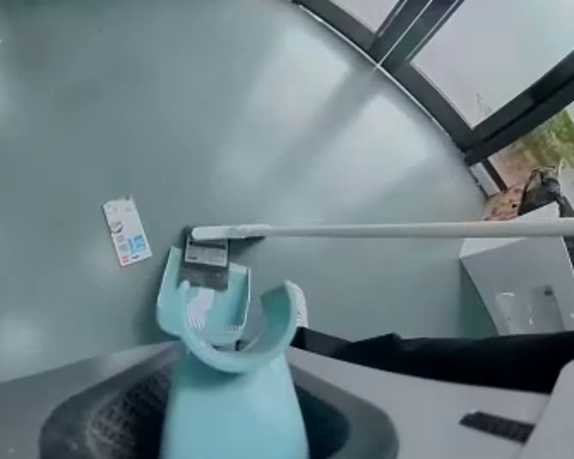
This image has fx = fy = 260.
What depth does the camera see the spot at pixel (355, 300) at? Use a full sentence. The estimated depth of the spot at pixel (355, 300) from the camera is 37.4 inches.
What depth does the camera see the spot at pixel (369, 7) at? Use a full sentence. Along the camera's viewing axis, the spot at pixel (369, 7) is 55.2 inches out.
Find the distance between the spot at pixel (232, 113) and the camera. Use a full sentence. The estimated depth of the spot at pixel (232, 113) from the camera is 38.0 inches.
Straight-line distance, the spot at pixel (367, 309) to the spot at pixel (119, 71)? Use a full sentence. A string stretched from the spot at pixel (367, 309) to the spot at pixel (119, 71) would measure 53.9 inches.
